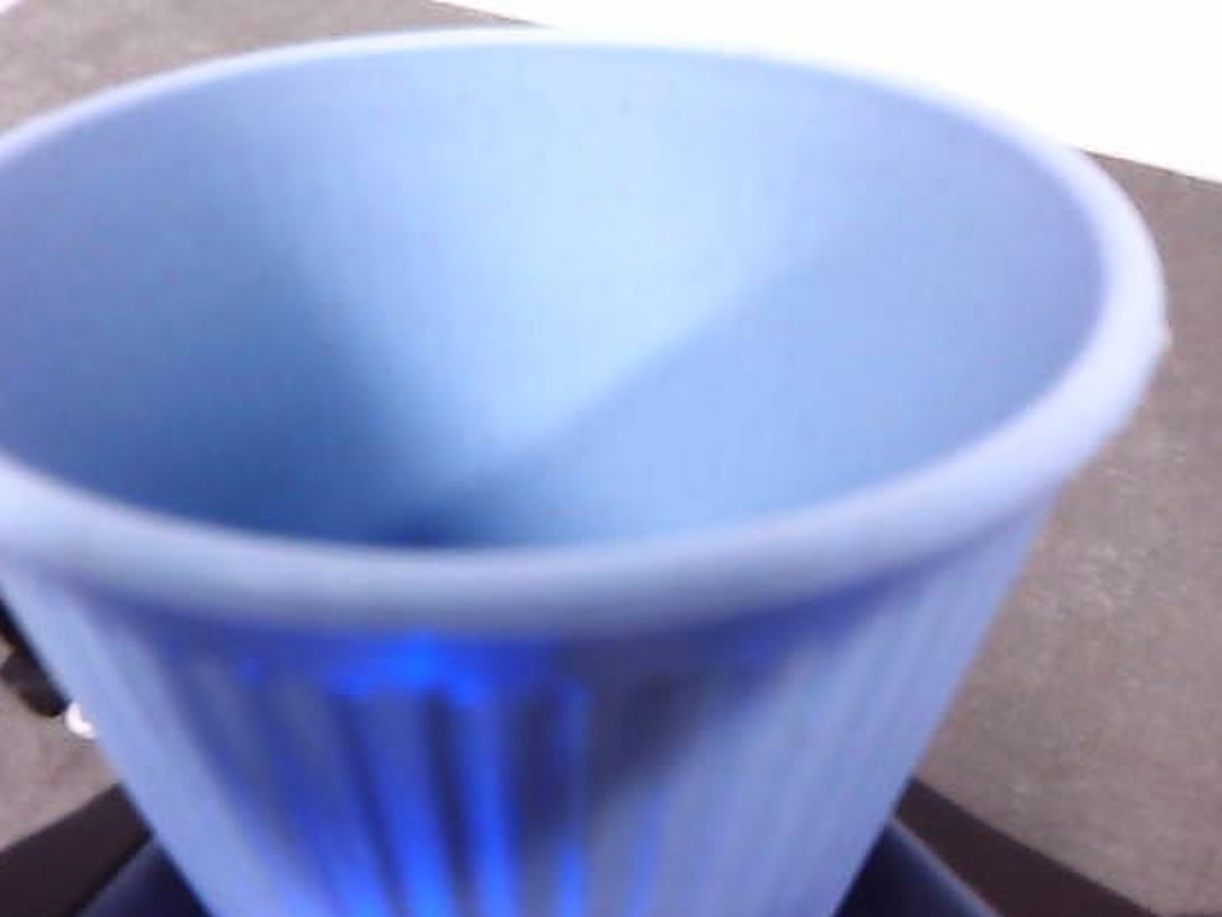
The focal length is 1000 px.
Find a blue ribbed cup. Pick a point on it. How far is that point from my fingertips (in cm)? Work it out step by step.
Where the fingertips would meet: pixel (526, 724), depth ~ 13.4 cm
Blue ribbed cup: pixel (506, 455), depth ~ 12.1 cm
Forward = object depth - fingertip depth = 12.1 - 13.4 = -1.3 cm
Right of the fingertips ~ -0.2 cm
Down from the fingertips ~ -3.5 cm
Straight-line distance = sqrt(forward**2 + right**2 + down**2) = sqrt((-1.3)**2 + (-0.2)**2 + (-3.5)**2) = 3.7 cm
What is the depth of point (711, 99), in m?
0.095
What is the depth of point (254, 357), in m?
0.103
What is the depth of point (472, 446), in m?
0.120
